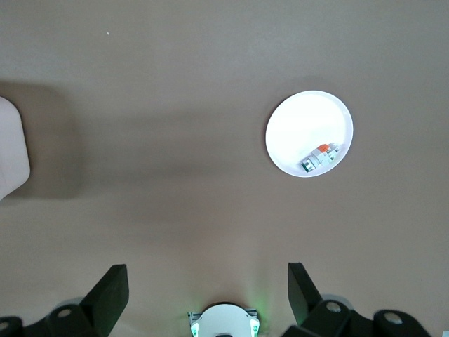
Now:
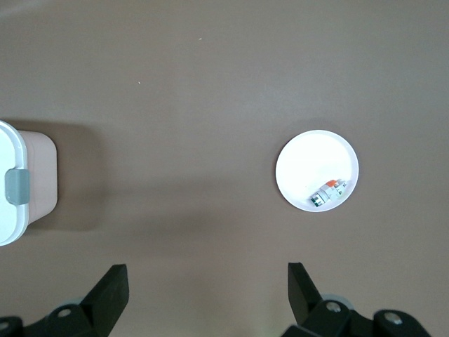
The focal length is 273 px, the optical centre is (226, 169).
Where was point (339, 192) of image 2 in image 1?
[331, 158]
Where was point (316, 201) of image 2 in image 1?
[306, 166]
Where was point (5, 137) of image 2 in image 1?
out of view
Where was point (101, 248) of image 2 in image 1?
[84, 216]
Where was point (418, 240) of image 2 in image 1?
[404, 202]
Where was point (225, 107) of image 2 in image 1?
[210, 62]
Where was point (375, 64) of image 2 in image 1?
[383, 12]
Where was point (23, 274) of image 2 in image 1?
[6, 243]
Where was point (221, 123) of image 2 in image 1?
[206, 82]
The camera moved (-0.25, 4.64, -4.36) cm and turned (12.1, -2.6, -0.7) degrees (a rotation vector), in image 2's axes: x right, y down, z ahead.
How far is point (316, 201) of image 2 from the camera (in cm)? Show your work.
Same point in image 1: (306, 166)
Lens distortion: small
Without the rotation = (306, 166) rotated by (-12.1, 2.6, 0.7) degrees = (321, 226)
Shift in y = 226 − 201 = 25 px
Pixels from centre = 226 − 169 = 57 px
Depth = (focal length × move down − pixels from centre × move ahead) / shift = (273 × 4.64 − 57 × (-4.36)) / 25 = (1266.72 − (-248.52)) / 25 = 1515.24 / 25 = 60.6 cm
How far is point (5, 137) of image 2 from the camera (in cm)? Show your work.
Same point in image 1: out of view, so can't triangulate
Depth by eye ≈ 47.5 cm
